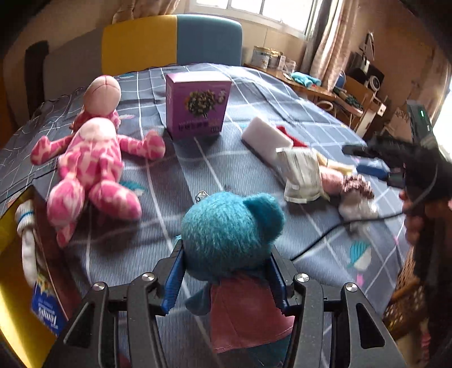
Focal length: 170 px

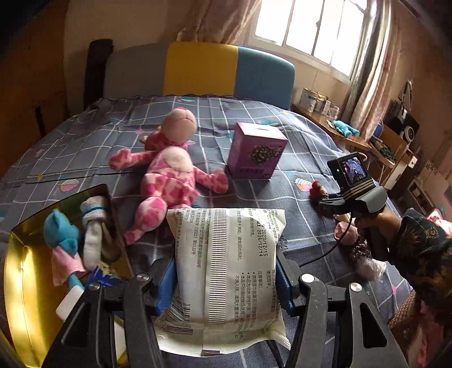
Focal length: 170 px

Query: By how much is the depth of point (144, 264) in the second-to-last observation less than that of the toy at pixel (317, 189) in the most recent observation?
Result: 21.4 cm
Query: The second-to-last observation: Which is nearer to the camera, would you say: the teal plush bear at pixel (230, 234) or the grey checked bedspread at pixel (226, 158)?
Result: the teal plush bear
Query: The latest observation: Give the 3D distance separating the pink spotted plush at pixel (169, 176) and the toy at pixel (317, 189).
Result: 33.1 cm
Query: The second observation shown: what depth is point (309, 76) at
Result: 102.2 cm
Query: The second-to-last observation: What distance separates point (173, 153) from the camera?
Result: 26.1 cm
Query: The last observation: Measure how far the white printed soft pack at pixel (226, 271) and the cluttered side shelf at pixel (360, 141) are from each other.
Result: 136.3 cm
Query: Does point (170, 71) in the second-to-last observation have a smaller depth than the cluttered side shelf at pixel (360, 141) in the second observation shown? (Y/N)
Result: Y
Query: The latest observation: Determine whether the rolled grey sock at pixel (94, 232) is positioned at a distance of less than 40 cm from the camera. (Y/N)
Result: Y
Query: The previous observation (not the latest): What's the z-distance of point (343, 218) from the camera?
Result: 24.4 cm
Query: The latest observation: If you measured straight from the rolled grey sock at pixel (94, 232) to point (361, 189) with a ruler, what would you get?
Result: 44.1 cm
